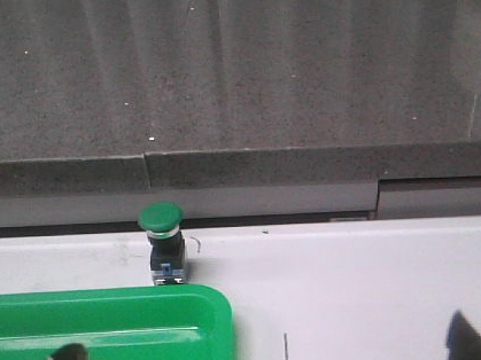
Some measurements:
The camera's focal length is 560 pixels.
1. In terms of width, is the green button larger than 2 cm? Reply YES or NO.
YES
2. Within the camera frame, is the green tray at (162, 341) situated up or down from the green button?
down
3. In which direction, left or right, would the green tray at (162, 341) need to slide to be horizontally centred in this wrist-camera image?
right
